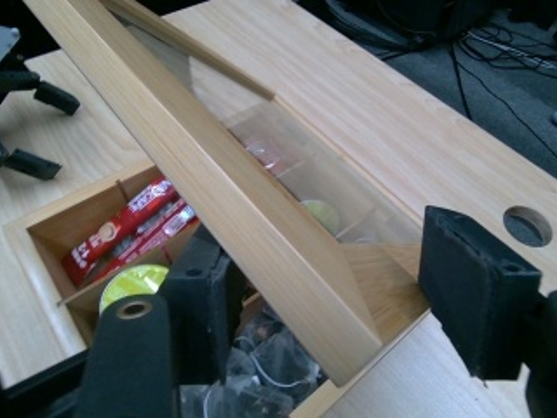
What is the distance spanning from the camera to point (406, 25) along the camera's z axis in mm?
1551

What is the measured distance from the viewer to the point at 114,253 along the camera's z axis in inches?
11.94

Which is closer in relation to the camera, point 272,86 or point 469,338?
point 469,338

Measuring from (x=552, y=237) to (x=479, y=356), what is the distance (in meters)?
0.374

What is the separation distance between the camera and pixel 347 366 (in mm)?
65

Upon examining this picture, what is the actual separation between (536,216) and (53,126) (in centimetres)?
53.3

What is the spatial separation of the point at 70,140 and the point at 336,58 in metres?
0.347

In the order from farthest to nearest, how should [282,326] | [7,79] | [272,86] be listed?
[272,86] → [7,79] → [282,326]

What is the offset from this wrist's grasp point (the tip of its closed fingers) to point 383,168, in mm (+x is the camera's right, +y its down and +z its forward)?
(100, -51, 296)

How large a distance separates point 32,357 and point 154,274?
0.127 metres

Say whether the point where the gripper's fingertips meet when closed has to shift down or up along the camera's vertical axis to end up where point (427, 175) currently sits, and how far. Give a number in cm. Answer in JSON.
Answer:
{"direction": "up", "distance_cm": 4.4}

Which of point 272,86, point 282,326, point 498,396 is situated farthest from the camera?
point 272,86

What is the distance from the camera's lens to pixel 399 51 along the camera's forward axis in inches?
64.06

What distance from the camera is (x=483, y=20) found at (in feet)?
5.831

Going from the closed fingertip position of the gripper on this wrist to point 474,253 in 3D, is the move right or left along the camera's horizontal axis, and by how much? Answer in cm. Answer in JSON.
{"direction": "right", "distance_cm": 2.4}

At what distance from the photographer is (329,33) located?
1.815 ft

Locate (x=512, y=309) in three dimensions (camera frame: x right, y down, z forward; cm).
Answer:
(4.3, 1.8, 6.7)

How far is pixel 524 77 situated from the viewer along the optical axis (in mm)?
1552

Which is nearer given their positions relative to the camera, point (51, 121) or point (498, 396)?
point (498, 396)

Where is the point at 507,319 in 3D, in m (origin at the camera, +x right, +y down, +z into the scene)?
(0.043, 0.021, 0.068)

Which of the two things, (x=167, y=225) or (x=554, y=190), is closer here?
(x=167, y=225)

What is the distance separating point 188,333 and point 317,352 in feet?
0.081

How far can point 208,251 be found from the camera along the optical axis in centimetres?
8.1

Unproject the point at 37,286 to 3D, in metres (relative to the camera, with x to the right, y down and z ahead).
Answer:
(-0.152, 0.049, 0.248)

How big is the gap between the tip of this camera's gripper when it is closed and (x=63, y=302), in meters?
0.202

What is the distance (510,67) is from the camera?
1592 mm

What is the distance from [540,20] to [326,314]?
7.569 feet
